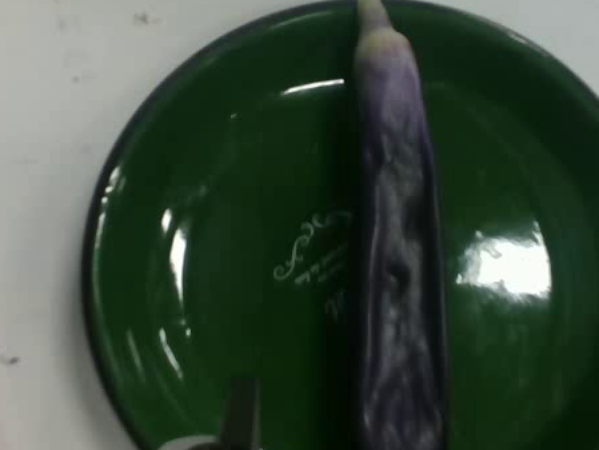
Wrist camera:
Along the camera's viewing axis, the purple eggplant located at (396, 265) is 0.287 m out.
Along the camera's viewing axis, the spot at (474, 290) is 0.332 m out.
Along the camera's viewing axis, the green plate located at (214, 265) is 0.336 m out.
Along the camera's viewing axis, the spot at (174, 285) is 0.329 m out.
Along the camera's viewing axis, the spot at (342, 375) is 0.321 m out.
